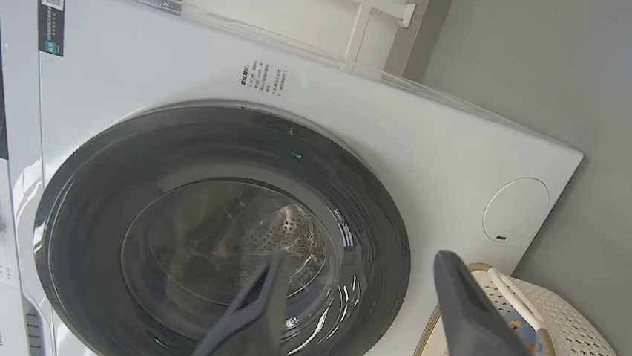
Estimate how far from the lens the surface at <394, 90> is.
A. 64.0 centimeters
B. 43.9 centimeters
B. 43.9 centimeters
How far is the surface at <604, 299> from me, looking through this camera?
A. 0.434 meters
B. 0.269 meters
A. 0.434 meters
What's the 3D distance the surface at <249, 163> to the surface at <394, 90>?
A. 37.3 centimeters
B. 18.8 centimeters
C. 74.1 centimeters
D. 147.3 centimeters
B. 18.8 centimeters
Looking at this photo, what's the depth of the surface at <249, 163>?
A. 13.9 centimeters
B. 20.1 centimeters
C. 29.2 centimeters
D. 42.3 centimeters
D. 42.3 centimeters
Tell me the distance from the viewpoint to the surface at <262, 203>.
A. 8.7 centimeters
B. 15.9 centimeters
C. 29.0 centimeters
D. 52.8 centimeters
D. 52.8 centimeters
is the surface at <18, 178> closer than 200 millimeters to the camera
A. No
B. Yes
A. No
